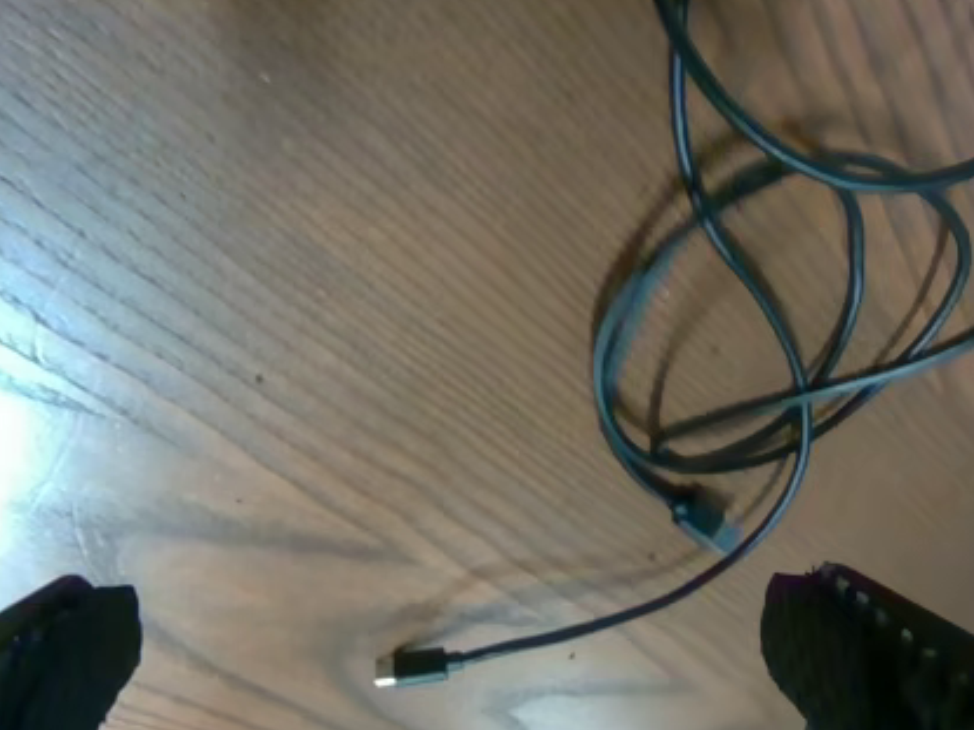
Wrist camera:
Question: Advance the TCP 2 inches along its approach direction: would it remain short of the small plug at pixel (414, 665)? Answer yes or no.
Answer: Yes

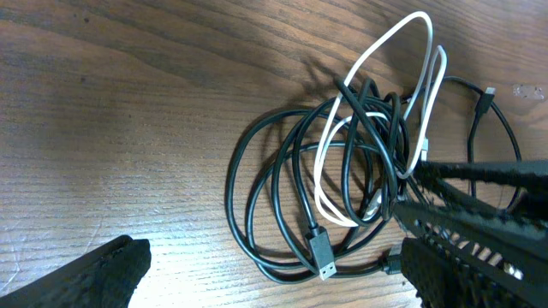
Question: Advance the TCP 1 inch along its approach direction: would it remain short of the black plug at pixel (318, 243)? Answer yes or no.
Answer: Yes

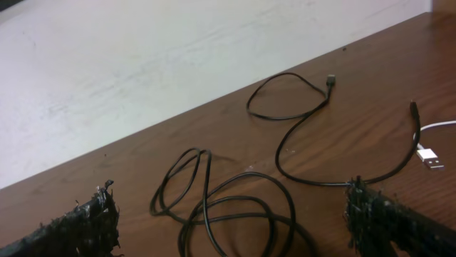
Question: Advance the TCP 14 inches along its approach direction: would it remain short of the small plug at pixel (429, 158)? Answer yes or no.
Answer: No

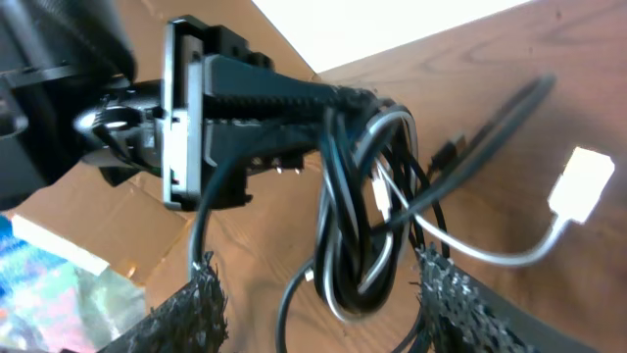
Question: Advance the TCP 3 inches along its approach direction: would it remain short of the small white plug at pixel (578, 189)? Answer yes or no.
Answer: Yes

